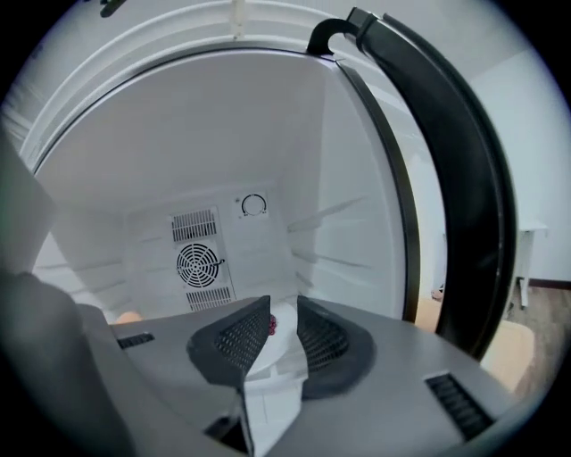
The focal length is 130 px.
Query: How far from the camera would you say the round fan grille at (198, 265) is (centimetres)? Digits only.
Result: 21
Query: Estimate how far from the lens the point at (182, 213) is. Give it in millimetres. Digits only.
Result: 217
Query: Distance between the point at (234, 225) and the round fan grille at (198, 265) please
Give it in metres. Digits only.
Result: 0.10
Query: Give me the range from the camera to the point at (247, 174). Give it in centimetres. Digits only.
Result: 22
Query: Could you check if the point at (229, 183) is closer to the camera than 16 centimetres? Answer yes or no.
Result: no
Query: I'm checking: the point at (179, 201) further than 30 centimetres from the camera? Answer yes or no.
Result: no
